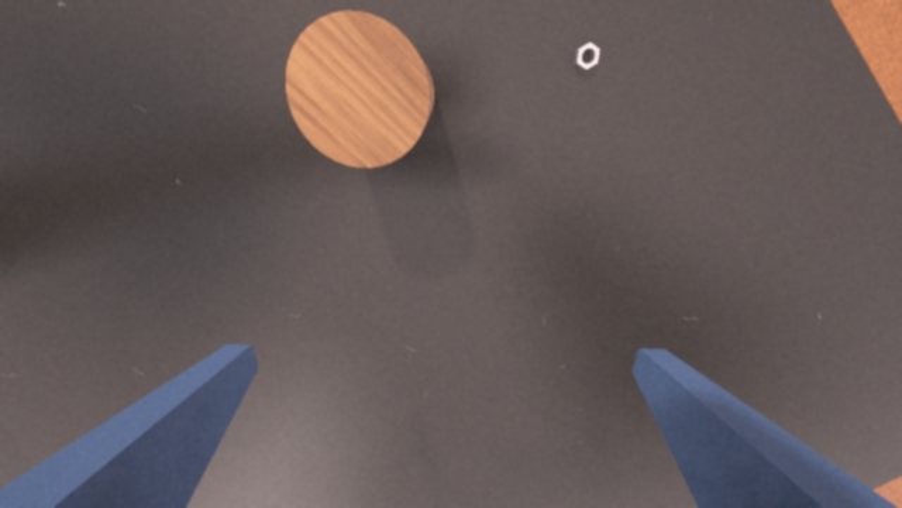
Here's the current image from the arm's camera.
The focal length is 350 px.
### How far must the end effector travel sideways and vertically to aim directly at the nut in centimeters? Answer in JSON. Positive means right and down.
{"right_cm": 7.0, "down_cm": -8.2}

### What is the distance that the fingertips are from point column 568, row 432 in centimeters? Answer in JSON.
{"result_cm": 24.4}

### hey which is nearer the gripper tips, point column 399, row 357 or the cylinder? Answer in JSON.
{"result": "cylinder"}

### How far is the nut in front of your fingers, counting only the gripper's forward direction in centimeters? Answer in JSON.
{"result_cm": 11.8}

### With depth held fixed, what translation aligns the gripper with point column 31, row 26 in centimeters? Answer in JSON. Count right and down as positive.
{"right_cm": -19.2, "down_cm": -9.5}

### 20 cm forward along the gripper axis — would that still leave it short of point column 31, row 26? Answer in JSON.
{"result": false}

